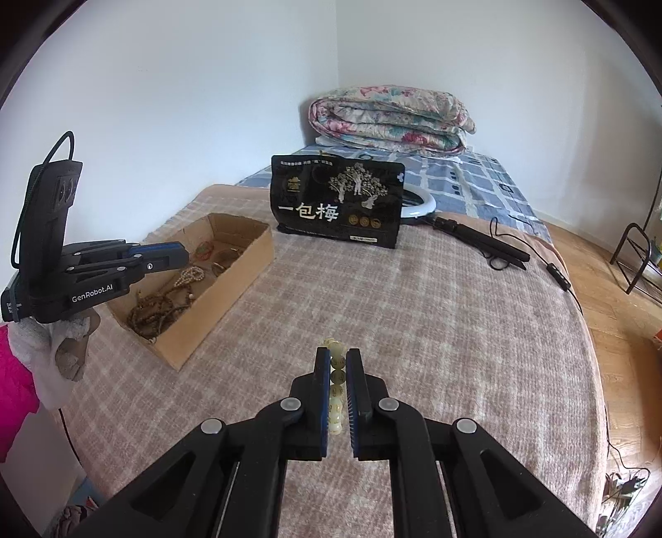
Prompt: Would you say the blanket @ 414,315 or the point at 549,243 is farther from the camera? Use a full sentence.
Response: In terms of distance to the camera, between the blanket @ 414,315 and the point at 549,243 the larger belongs to the point at 549,243.

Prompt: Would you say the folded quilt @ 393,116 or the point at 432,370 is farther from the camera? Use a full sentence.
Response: In terms of distance to the camera, between the folded quilt @ 393,116 and the point at 432,370 the larger belongs to the folded quilt @ 393,116.

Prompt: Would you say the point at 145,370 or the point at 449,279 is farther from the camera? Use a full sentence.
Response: In terms of distance to the camera, between the point at 145,370 and the point at 449,279 the larger belongs to the point at 449,279.

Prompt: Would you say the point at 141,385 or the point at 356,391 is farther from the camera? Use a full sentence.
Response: In terms of distance to the camera, between the point at 141,385 and the point at 356,391 the larger belongs to the point at 141,385.

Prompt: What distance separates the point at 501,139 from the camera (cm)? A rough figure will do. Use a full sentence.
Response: In camera coordinates, the point at 501,139 has a depth of 108 centimetres.

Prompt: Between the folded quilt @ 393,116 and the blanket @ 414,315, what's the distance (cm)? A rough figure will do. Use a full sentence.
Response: The segment joining the folded quilt @ 393,116 and the blanket @ 414,315 has a length of 99 centimetres.

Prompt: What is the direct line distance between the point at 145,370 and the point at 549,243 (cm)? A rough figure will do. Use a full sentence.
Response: The estimated distance from the point at 549,243 to the point at 145,370 is 85 centimetres.

